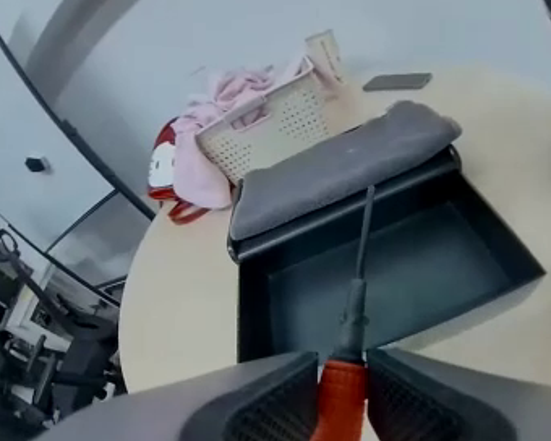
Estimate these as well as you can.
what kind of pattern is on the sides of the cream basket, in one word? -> holes
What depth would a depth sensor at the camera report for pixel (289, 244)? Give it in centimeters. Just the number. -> 23.8
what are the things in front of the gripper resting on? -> they're on a light, pale wood-coloured table with a rounded edge.
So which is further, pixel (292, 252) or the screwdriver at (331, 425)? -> pixel (292, 252)
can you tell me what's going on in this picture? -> a gripper is holding a tool with an orange-red handle and a thin dark shaft over an open black case on a table, with a rolled grey cloth and a basket of pink fabric behind it.
